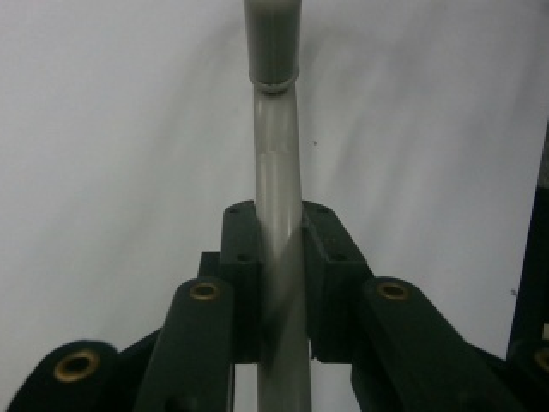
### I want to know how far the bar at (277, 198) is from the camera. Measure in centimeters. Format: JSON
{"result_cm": 10.3}

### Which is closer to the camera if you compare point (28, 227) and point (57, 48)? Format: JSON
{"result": "point (28, 227)"}

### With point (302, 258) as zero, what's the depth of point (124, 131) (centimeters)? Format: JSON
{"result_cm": 16.7}

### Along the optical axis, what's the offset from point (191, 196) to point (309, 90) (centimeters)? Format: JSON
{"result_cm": 4.1}

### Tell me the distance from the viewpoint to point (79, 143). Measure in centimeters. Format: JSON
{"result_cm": 25.6}

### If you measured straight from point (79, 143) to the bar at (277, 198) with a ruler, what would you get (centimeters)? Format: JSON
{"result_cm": 21.2}

